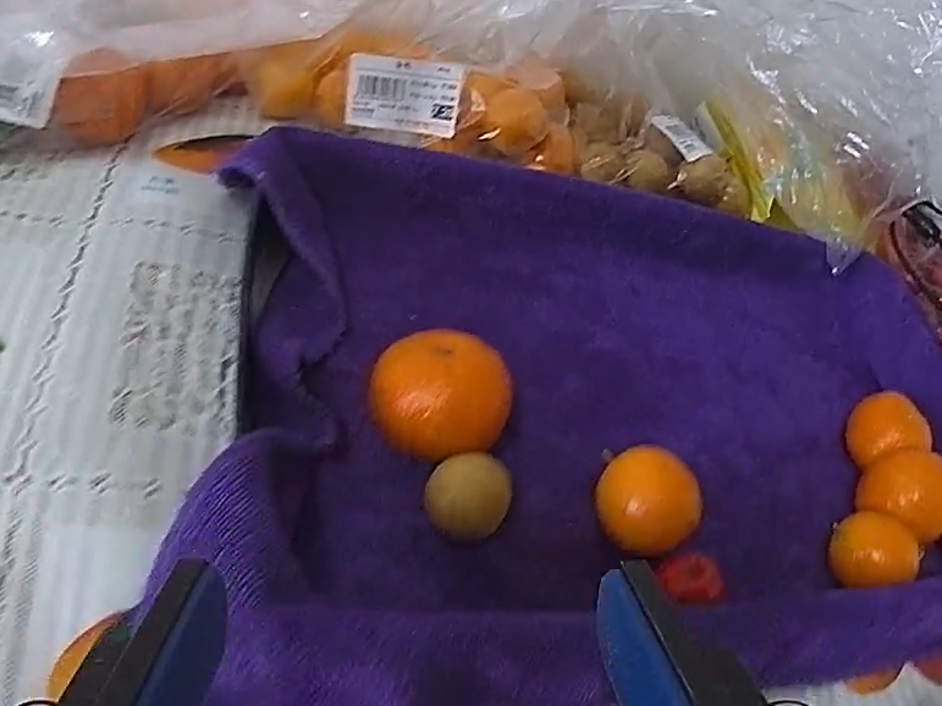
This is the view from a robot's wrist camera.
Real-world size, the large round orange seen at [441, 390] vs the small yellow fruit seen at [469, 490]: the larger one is the large round orange.
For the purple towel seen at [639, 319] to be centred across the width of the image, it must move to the left.
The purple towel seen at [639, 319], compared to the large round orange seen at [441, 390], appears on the right side in the image.
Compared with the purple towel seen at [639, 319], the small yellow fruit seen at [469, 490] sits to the left in the photo.
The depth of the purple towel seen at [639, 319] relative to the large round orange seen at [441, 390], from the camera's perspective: farther.
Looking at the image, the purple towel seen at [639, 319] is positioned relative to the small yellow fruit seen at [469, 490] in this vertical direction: up.
